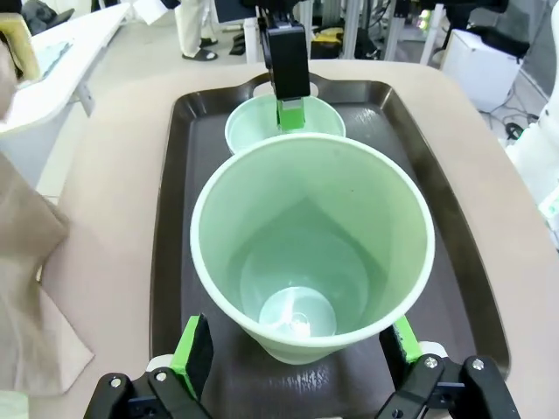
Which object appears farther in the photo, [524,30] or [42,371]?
[524,30]

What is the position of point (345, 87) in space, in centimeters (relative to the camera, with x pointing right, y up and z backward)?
(8.7, 16.3, -39.6)

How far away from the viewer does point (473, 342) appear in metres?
0.23

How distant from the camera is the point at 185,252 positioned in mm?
281

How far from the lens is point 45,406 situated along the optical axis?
0.625ft

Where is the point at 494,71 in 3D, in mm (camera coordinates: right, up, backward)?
(1393, 900, -1585)

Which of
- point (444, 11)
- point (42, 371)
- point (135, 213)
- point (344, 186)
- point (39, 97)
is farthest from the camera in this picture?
point (444, 11)

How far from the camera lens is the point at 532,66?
6.925ft

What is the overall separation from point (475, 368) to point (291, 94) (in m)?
0.22

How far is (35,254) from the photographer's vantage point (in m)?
0.25

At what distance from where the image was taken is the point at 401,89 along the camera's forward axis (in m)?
0.44

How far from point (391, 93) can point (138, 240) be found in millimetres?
354

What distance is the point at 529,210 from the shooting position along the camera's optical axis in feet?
1.03

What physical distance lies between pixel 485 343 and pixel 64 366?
37.6 centimetres

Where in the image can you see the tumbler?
[311,254]

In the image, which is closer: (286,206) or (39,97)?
(286,206)

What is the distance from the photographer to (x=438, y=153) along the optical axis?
362 mm

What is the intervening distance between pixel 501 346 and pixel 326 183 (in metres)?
0.22
